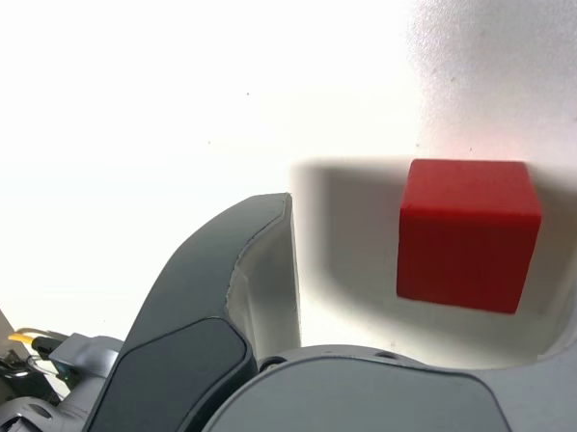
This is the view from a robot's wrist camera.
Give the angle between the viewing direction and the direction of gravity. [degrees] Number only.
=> 38
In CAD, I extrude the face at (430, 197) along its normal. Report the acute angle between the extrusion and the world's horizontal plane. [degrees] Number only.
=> 1
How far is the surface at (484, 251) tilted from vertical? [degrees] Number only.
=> 89
